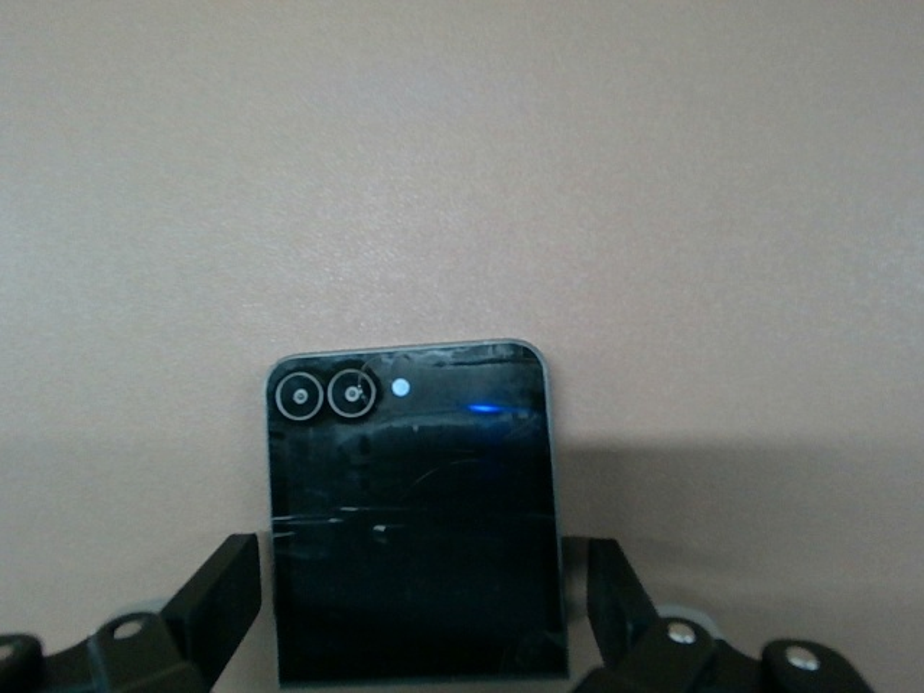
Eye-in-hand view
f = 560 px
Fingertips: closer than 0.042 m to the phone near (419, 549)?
yes
